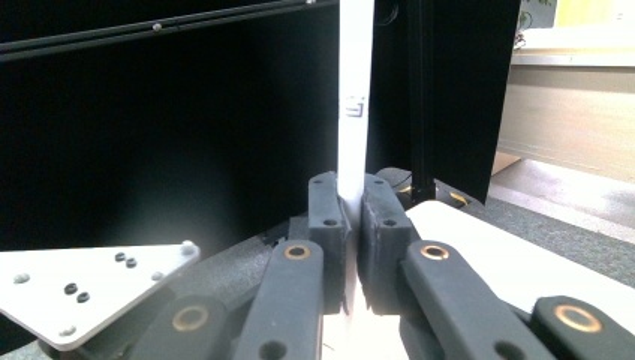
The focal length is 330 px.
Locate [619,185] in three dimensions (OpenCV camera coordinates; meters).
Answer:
(1.525, 0.032, 1.629)

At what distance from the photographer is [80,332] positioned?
0.12 m

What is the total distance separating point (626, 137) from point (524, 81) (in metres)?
0.42

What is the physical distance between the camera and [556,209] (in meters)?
1.55

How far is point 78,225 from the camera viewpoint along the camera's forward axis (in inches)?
41.18

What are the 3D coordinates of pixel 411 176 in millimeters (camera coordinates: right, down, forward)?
(527, -15, 1818)

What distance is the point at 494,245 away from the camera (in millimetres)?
493

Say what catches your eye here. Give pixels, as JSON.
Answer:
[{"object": "white chopstick", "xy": [355, 96]}]

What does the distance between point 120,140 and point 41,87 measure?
232mm

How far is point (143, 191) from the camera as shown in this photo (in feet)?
3.68

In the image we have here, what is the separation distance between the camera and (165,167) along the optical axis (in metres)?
1.14

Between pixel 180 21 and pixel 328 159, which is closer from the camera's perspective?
pixel 180 21

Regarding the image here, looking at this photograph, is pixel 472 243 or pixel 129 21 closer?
pixel 472 243

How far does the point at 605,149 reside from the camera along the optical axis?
126.0 centimetres

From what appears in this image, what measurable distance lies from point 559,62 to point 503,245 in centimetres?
118.9

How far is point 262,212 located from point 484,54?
1.08 metres

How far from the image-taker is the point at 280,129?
1.35 meters
